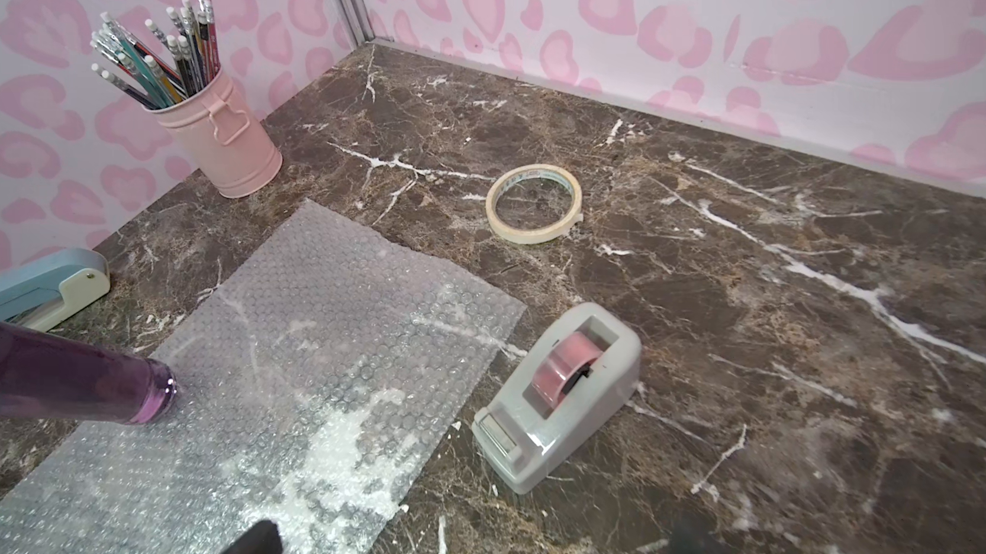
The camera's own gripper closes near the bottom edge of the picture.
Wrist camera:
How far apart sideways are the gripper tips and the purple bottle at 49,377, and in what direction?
282 millimetres left
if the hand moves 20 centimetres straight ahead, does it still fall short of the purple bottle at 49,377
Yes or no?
No
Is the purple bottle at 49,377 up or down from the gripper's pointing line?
Down
